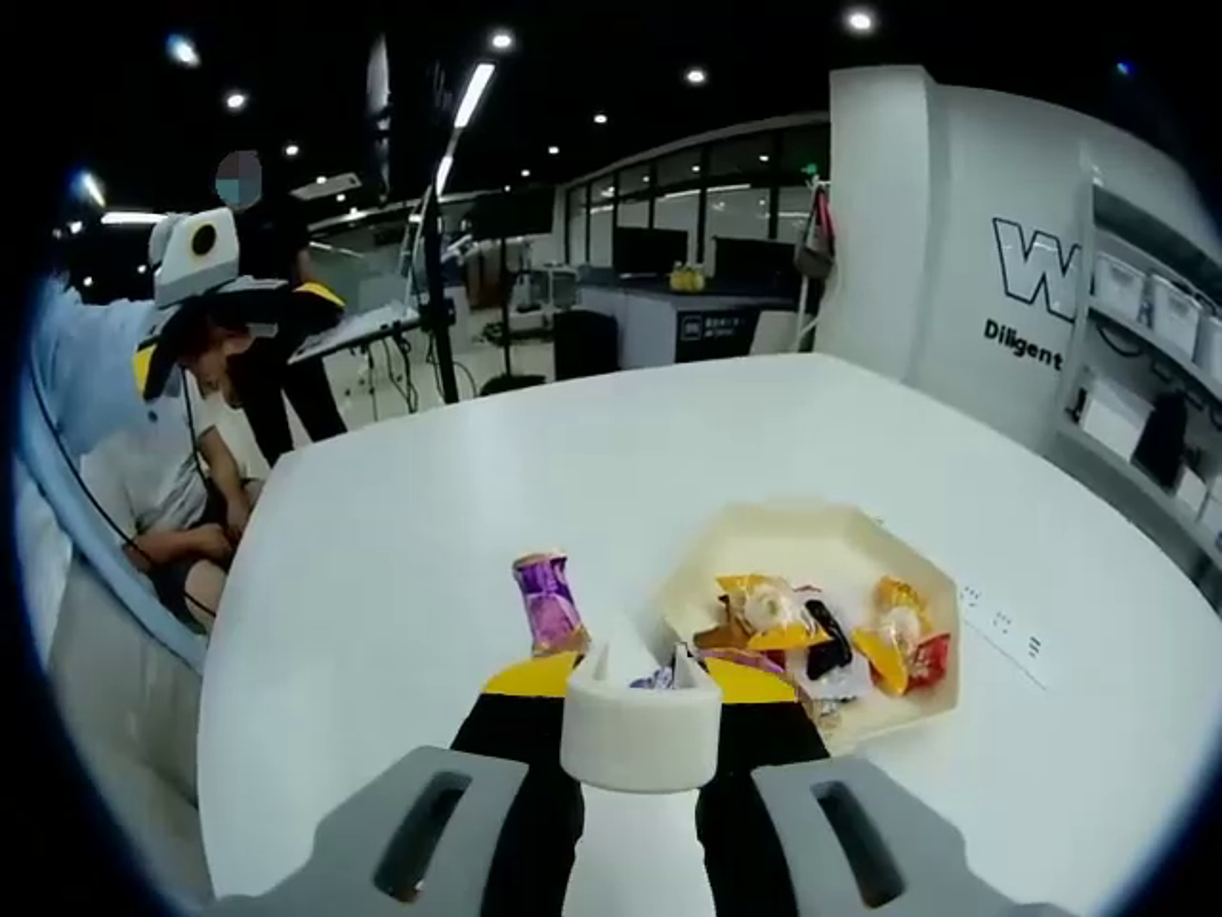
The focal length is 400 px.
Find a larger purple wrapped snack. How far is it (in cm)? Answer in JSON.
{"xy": [550, 600], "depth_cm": 24.4}
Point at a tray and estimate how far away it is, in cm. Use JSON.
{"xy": [948, 686], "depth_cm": 15.5}
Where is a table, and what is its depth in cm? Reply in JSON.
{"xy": [421, 516], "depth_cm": 33.8}
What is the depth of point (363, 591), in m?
0.25
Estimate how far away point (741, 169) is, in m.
2.98
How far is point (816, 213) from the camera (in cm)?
188.1
